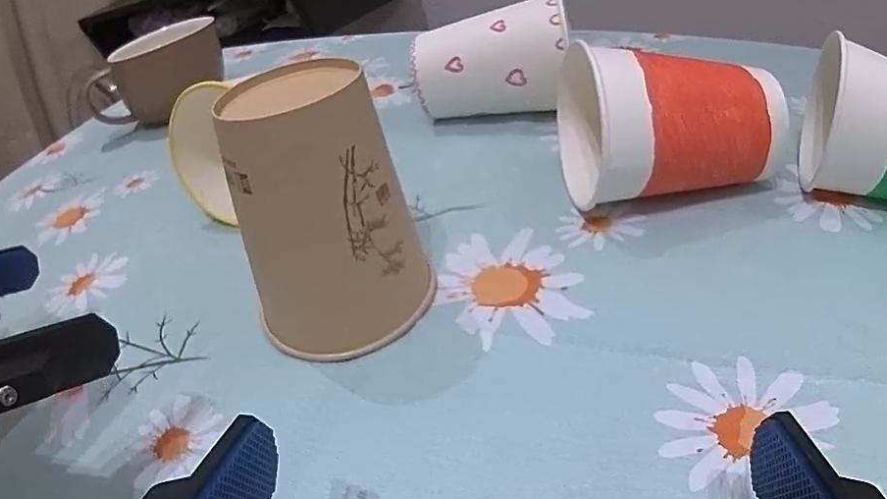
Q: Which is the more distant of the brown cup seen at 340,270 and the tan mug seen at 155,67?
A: the tan mug
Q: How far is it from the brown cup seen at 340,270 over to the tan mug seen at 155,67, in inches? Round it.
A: about 13in
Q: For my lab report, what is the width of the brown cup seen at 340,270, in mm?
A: about 55mm
